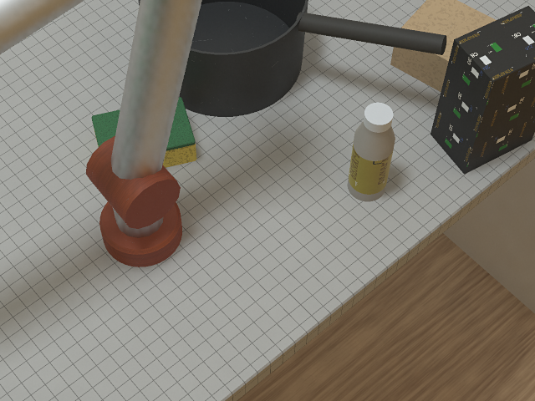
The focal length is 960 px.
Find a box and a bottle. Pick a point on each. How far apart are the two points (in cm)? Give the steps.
Box: pixel (488, 92), depth ≈ 100.2 cm
Bottle: pixel (372, 154), depth ≈ 102.6 cm
Offset across the image ≈ 13.4 cm
Depth offset = 102.6 - 100.2 = 2.4 cm
Total distance = sqrt(offset across the image^2 + depth offset^2) = sqrt(13.4^2 + 2.4^2) = 13.6 cm
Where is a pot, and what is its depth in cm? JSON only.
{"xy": [272, 61], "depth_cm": 110.9}
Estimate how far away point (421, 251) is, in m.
2.001
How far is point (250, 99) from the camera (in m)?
1.148
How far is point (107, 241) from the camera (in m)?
1.033
